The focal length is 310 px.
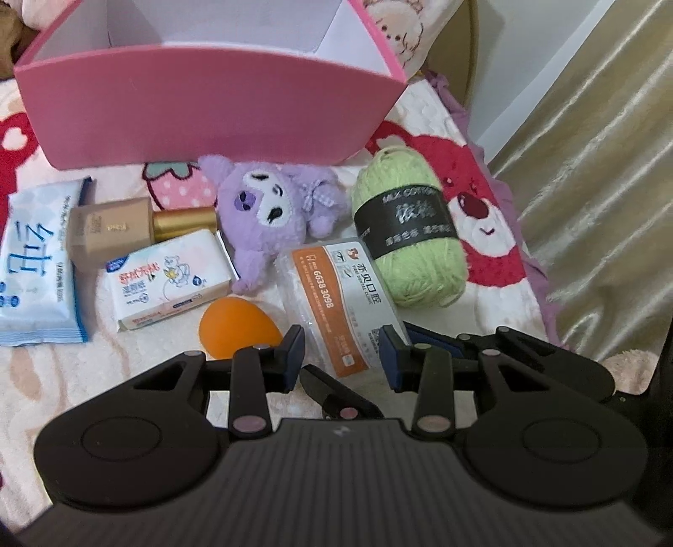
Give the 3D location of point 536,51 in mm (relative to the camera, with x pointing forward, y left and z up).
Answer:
(571, -522, 564)

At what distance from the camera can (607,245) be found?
455 millimetres

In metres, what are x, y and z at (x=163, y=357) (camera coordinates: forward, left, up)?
(0.147, 0.096, -0.051)

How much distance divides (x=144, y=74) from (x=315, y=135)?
0.497ft

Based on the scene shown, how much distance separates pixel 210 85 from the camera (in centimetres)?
17.9

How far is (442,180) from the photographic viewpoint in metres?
0.312

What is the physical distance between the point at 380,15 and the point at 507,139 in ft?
2.095

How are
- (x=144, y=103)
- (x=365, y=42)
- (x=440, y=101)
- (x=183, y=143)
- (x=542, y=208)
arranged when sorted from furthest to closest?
1. (x=542, y=208)
2. (x=440, y=101)
3. (x=365, y=42)
4. (x=183, y=143)
5. (x=144, y=103)

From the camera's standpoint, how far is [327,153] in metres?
0.278

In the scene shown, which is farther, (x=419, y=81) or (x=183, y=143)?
(x=419, y=81)

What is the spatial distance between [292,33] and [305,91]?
0.199 metres

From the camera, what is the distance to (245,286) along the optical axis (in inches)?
7.24

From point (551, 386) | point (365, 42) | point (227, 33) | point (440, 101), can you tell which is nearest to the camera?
point (551, 386)

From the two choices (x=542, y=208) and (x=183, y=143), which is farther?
(x=542, y=208)

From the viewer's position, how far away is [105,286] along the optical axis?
0.149 m

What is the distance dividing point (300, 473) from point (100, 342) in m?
0.152

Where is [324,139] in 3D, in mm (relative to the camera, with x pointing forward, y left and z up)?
(262, 14, 109)

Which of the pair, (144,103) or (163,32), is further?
(163,32)

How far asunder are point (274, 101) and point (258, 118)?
0.020 m

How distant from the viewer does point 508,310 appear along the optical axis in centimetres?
27.0

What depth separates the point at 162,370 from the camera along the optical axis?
78 millimetres

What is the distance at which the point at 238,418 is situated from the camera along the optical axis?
62 millimetres

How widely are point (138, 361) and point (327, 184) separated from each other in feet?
0.558
